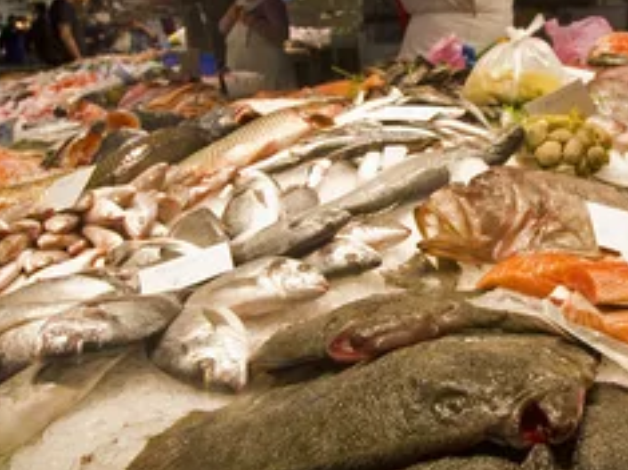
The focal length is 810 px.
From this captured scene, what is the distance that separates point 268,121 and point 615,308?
1.71 metres

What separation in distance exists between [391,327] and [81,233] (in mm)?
1375

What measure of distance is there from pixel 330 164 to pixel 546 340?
5.15 feet

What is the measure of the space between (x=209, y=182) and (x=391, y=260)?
0.90 meters

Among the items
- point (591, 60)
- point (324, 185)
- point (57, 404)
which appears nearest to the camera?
point (57, 404)

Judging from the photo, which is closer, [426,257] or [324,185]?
[426,257]

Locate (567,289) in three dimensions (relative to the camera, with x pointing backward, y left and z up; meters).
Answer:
(-1.55, -0.51, -0.11)

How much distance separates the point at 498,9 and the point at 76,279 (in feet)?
11.0

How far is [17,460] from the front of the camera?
1.48 metres

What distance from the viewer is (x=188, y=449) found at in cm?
121

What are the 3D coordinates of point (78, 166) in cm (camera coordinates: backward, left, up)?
(-348, 91, 28)

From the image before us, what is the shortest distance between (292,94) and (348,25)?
284cm

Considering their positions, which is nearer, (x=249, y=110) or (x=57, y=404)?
(x=57, y=404)

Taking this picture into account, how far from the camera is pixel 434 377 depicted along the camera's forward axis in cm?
106

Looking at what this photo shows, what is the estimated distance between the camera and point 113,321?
165 cm

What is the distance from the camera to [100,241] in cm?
235

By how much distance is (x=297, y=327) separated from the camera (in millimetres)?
1486

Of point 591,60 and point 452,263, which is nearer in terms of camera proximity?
point 452,263

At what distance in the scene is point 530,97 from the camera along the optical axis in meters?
3.22

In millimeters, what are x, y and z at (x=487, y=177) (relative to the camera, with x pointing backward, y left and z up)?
(-2127, -469, 154)

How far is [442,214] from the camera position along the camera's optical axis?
1.99 meters

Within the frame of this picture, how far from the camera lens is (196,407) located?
1.51 m

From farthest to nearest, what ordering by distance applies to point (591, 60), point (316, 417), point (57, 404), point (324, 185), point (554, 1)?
point (554, 1)
point (591, 60)
point (324, 185)
point (57, 404)
point (316, 417)
